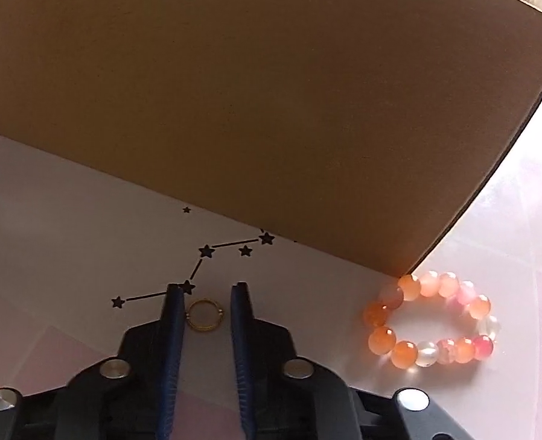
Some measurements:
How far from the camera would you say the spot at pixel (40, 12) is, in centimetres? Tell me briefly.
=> The spot at pixel (40, 12) sits about 8.5 cm away.
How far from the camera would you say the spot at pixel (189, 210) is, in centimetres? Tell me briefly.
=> The spot at pixel (189, 210) sits about 14.7 cm away.
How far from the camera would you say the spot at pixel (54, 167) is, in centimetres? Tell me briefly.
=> The spot at pixel (54, 167) sits about 15.2 cm away.
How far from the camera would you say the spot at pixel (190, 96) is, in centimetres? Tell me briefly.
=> The spot at pixel (190, 96) sits about 10.0 cm away.
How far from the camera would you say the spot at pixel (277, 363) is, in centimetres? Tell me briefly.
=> The spot at pixel (277, 363) sits about 8.3 cm away.
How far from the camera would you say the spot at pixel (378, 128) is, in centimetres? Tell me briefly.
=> The spot at pixel (378, 128) sits about 8.9 cm away.
